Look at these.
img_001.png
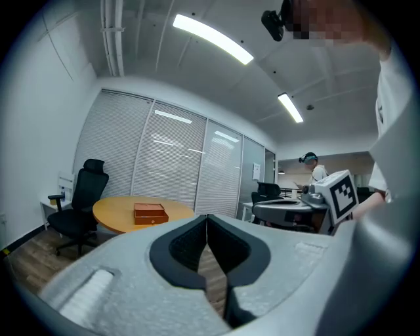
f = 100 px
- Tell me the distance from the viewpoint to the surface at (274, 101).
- Depth: 2.33 meters.
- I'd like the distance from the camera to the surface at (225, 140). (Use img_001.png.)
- 2.22 meters.
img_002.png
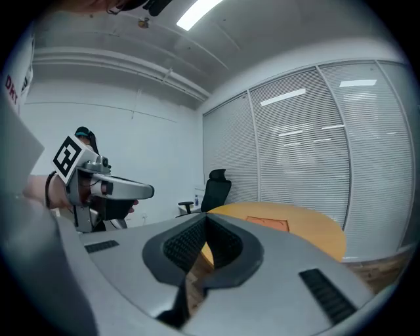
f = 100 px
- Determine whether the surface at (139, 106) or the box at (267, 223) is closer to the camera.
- The box at (267, 223) is closer.
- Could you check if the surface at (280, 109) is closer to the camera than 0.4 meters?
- no
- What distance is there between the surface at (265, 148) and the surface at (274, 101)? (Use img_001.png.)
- 1.53 meters
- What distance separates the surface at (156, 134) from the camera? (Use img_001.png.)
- It's 1.50 meters away.
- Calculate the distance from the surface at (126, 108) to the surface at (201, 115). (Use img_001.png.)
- Just about 1.40 meters.
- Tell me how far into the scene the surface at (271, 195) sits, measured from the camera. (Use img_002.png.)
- Roughly 1.10 meters from the viewpoint.
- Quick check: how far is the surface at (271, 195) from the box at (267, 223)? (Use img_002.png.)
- I get 0.78 meters.
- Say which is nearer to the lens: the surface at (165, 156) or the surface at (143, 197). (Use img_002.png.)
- It's the surface at (143, 197).
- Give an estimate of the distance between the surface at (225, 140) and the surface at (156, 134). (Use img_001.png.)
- ~1.44 meters
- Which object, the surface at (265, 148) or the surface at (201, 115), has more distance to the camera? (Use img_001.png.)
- Probably the surface at (265, 148).
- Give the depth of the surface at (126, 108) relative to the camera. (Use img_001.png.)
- The camera is 1.23 meters from the surface at (126, 108).
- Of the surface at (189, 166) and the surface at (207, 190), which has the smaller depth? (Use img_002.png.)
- The surface at (207, 190) is nearer.
